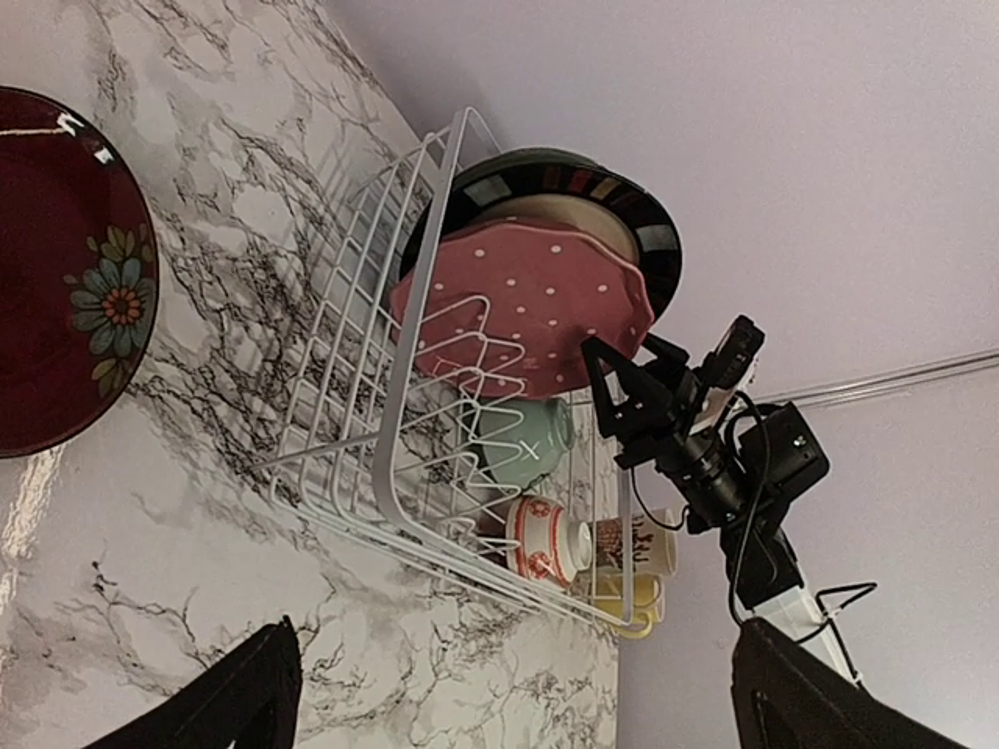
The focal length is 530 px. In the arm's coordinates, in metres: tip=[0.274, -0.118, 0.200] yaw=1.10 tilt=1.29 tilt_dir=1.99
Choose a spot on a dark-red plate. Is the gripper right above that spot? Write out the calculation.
Dark-red plate: pixel (78, 242)
Where the gripper would land: (103, 589)
Offset right in the picture ≈ -0.056 m
Offset up in the picture ≈ 0.145 m
Picture right, in the arm's axes = (cos(yaw), sin(yaw)) = (cos(1.10), sin(1.10)) = (0.454, 0.891)
Picture up, in the arm's axes = (-sin(yaw), cos(yaw)) = (-0.891, 0.454)
Move = offset right × picture right + offset up × picture up = -0.056 × (0.454, 0.891) + 0.145 × (-0.891, 0.454) = (-0.155, 0.016) m
Target = tip + move = (0.274, -0.118) + (-0.155, 0.016) = (0.119, -0.102) m
Length of the move = √((-0.155)² + 0.016²) = 0.156 m
Lined up (within 0.02 m)? 0.156 ≥ 0.02, so no
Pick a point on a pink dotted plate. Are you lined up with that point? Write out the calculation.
Pink dotted plate: pixel (556, 289)
Where the gripper would land: (103, 589)
Offset right in the picture ≈ 0.205 m
Offset up in the picture ≈ 0.225 m
Picture right, in the arm's axes = (cos(yaw), sin(yaw)) = (cos(1.10), sin(1.10)) = (0.454, 0.891)
Picture up, in the arm's axes = (-sin(yaw), cos(yaw)) = (-0.891, 0.454)
Move = offset right × picture right + offset up × picture up = 0.205 × (0.454, 0.891) + 0.225 × (-0.891, 0.454) = (-0.107, 0.285) m
Target = tip + move = (0.274, -0.118) + (-0.107, 0.285) = (0.167, 0.167) m
Length of the move = √((-0.107)² + 0.285²) = 0.304 m
Lined up (within 0.02 m)? 0.304 ≥ 0.02, so no
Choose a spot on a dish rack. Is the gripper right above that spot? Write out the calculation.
Dish rack: pixel (380, 464)
Where the gripper would land: (103, 589)
Offset right in the picture ≈ 0.058 m
Offset up in the picture ≈ 0.063 m
Picture right, in the arm's axes = (cos(yaw), sin(yaw)) = (cos(1.10), sin(1.10)) = (0.454, 0.891)
Picture up, in the arm's axes = (-sin(yaw), cos(yaw)) = (-0.891, 0.454)
Move = offset right × picture right + offset up × picture up = 0.058 × (0.454, 0.891) + 0.063 × (-0.891, 0.454) = (-0.030, 0.080) m
Target = tip + move = (0.274, -0.118) + (-0.030, 0.080) = (0.244, -0.038) m
Length of the move = √((-0.030)² + 0.080²) = 0.085 m
Lined up (within 0.02 m)? 0.085 ≥ 0.02, so no
